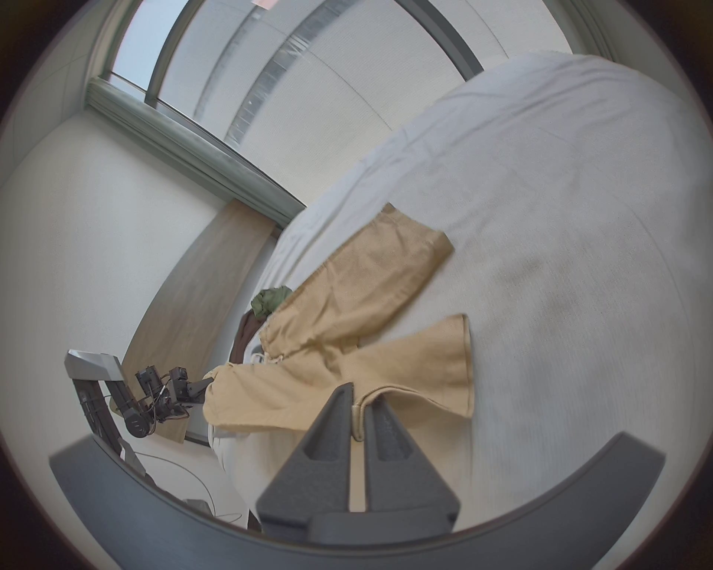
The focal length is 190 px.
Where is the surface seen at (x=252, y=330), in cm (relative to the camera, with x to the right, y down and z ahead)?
(-31.2, 13.6, 53.1)

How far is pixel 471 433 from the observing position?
0.12 meters

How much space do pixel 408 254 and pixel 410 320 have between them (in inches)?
3.92

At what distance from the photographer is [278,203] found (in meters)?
1.25

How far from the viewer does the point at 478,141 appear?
293mm

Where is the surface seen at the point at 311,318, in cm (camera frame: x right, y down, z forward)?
(-9.1, 6.9, 38.5)

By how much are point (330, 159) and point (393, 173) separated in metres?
0.85

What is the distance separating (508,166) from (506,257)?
0.575 feet

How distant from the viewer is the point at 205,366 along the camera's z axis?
2.478 ft

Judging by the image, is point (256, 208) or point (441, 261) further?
point (256, 208)

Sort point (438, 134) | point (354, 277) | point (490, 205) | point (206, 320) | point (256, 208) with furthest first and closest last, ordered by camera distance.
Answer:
point (256, 208)
point (206, 320)
point (438, 134)
point (354, 277)
point (490, 205)

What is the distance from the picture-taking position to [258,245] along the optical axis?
1.24 meters

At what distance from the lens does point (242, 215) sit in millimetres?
1228

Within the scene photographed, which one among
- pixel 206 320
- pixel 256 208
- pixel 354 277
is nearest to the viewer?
pixel 354 277

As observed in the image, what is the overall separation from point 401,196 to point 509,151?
0.762 ft

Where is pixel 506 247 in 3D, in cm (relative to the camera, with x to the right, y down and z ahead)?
(16.4, -4.1, 17.4)

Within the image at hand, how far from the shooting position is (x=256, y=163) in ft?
3.81

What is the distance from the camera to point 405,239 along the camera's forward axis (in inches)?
12.19

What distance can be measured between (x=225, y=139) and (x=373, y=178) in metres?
1.28

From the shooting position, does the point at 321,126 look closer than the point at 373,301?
No

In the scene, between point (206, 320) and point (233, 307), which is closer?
point (206, 320)

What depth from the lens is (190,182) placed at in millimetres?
1051

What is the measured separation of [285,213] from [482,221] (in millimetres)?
1372
